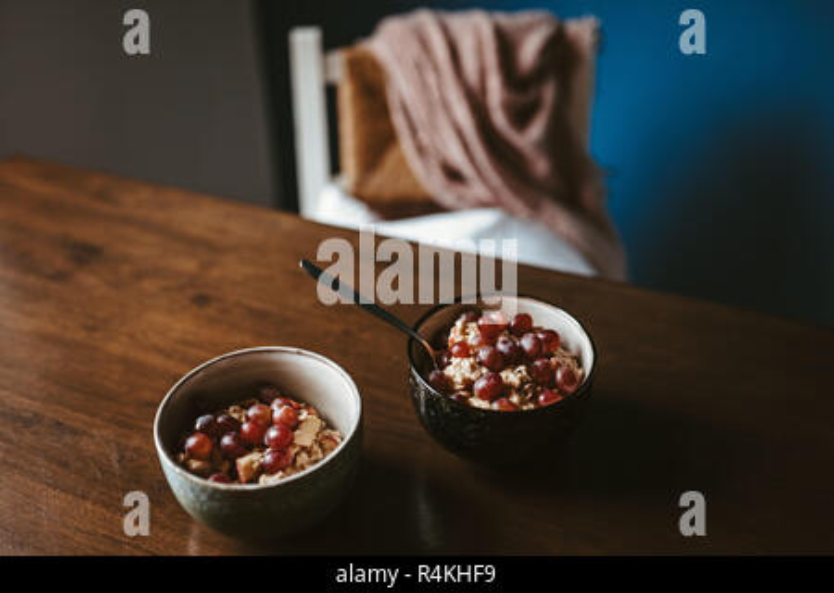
Give an estimate of the overall length of the chair seat at [458, 230]. I need it in meters.
Answer:
0.38
The spoon in bowl at [366, 304] is how far from the camera? I need it in meters.
Answer:
0.95
